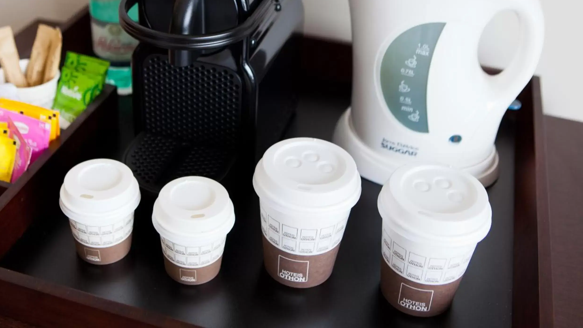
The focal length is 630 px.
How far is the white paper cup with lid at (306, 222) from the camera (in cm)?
58.1
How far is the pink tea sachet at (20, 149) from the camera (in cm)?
69.2
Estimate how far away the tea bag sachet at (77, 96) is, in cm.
79.3
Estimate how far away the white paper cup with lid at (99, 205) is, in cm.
61.2
